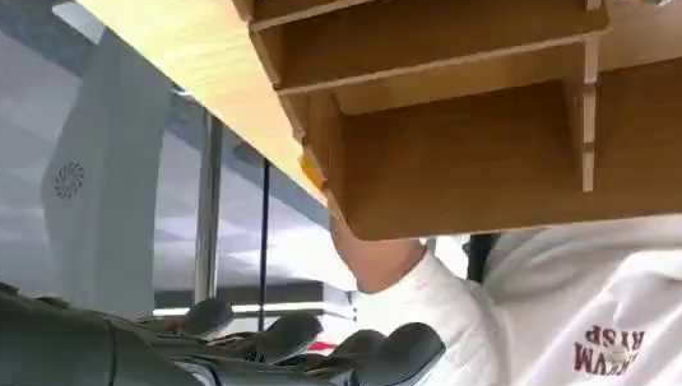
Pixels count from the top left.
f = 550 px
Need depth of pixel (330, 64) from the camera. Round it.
18 centimetres
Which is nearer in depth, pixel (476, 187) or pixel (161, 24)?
Pixel (476, 187)
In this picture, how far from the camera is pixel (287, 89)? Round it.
18 centimetres
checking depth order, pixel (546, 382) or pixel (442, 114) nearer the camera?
Pixel (442, 114)
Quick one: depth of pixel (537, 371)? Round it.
72 centimetres
